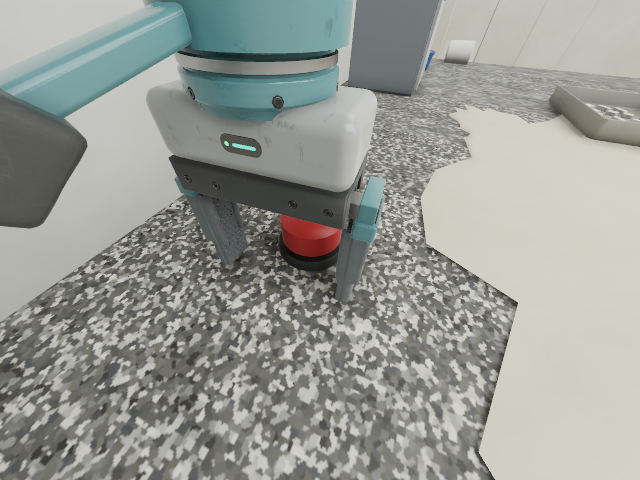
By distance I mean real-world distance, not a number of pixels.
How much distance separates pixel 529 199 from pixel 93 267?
485mm

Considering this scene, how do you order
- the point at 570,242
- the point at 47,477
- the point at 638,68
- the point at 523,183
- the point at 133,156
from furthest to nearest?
the point at 638,68 → the point at 133,156 → the point at 523,183 → the point at 570,242 → the point at 47,477

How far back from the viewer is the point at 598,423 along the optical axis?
0.434 feet

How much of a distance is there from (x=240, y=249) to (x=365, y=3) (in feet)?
2.182

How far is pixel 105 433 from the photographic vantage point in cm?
12.5

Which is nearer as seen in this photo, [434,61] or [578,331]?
[578,331]

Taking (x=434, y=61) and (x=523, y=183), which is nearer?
(x=523, y=183)

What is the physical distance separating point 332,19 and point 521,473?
0.720ft

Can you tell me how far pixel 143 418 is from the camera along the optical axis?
0.426 feet

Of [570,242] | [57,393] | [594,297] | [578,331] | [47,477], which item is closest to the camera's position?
[47,477]

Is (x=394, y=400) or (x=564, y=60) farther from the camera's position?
(x=564, y=60)

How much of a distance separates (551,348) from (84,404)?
1.012 ft

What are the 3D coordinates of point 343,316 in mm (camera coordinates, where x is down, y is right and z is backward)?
(60, 18, -176)

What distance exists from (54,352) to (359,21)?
77.4 cm

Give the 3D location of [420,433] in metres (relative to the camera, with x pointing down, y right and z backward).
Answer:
(0.111, 0.058, -0.129)

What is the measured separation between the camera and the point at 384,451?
0.123 meters

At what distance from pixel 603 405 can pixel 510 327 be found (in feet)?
0.185

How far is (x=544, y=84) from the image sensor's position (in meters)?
0.765

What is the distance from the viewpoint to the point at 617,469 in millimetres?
119

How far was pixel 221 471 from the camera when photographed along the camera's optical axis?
116 mm

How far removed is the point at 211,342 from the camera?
15.9 centimetres

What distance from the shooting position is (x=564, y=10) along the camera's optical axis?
1.606 meters

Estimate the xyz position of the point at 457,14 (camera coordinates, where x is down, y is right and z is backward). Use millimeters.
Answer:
(-1817, 1108, -1806)
